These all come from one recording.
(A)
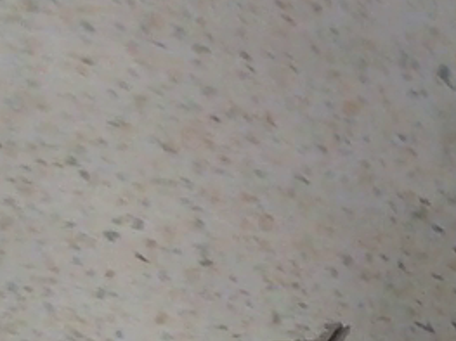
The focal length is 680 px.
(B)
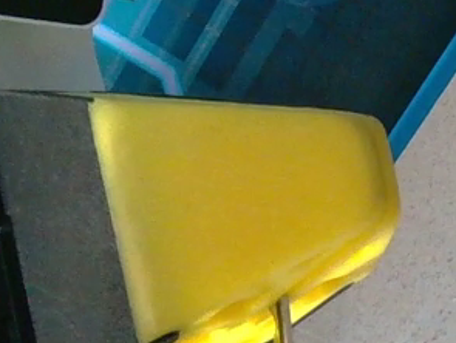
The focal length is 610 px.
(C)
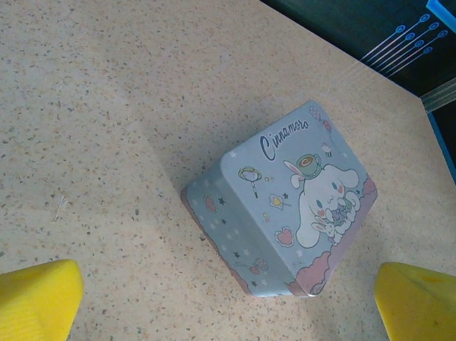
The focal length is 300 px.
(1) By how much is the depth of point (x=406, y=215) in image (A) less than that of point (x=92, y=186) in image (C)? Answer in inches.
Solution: 2.2 in
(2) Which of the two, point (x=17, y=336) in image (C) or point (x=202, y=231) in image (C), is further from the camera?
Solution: point (x=202, y=231) in image (C)
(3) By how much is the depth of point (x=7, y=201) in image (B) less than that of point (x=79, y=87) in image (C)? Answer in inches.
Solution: 5.9 in
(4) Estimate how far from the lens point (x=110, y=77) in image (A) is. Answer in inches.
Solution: 8.4 in
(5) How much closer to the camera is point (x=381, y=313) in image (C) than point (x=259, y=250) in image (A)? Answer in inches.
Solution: 4.2 in
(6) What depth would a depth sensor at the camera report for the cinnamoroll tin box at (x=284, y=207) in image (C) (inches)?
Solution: 9.4 in
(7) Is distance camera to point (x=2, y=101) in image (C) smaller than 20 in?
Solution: yes
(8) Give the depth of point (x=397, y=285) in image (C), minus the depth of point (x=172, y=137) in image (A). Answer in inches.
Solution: -4.9 in
